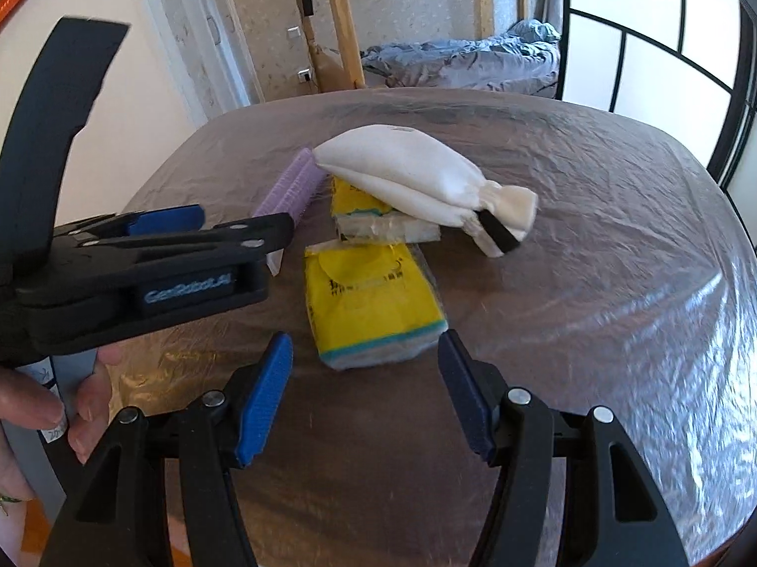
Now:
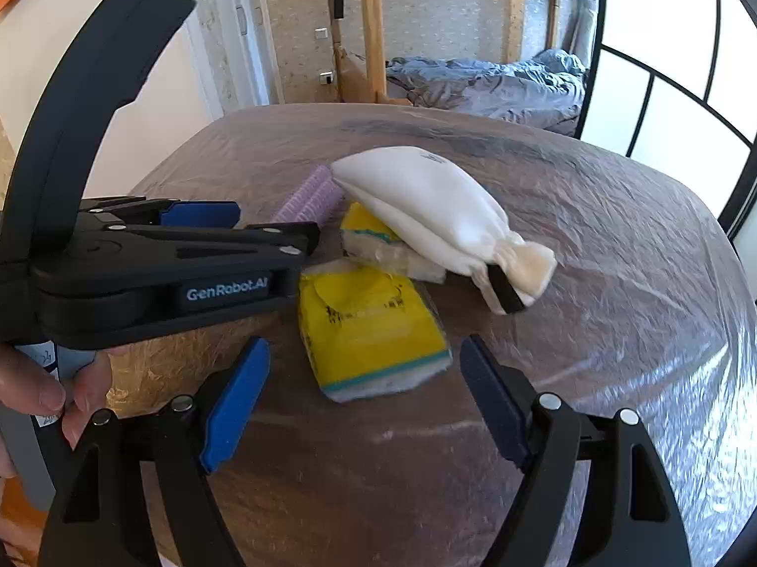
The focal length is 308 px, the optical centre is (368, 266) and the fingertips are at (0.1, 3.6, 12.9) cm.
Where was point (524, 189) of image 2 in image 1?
[496, 147]
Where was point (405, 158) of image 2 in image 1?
[379, 134]
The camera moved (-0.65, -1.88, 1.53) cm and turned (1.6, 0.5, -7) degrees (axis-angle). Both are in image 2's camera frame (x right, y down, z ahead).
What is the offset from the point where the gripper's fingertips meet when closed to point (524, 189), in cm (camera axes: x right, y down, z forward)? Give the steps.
Same point in image 1: (496, 147)
Lens distortion: significant, but it mostly cancels in the depth
Without the rotation = (496, 147) rotated by (-1.6, -0.5, 7) degrees = (504, 173)
Parallax in x = 504 − 524 = -20 px
Pixels from centre = 504 − 368 = 136 px
Depth = (focal length × move right − pixels from centre × move ahead) ÷ parallax = (308 × (-0.65) − 136 × 1.53) ÷ (-20) = (-200.2 − 208.08) ÷ (-20) = -408.28 ÷ (-20) = 20.4 cm
Right of the camera ≈ 11.7 cm
Down from the camera ≈ -5.8 cm
From the fingertips = (right, down, depth) − fingertips = (11.7, -5.8, 20.4) − (0.1, 3.6, 12.9) = (11.6, -9.4, 7.5) cm
Would closing now pinch that exact spot? no
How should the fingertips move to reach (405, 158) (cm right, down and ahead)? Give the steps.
Same point in image 1: (379, 134)
Lens distortion: too large to triangulate
Depth by eye ≈ 13.2 cm
Right of the camera ≈ 1.7 cm
Down from the camera ≈ -4.9 cm
From the fingertips = (right, down, depth) − fingertips = (1.7, -4.9, 13.2) − (0.1, 3.6, 12.9) = (1.6, -8.5, 0.3) cm
Would closing now pinch that exact spot? no
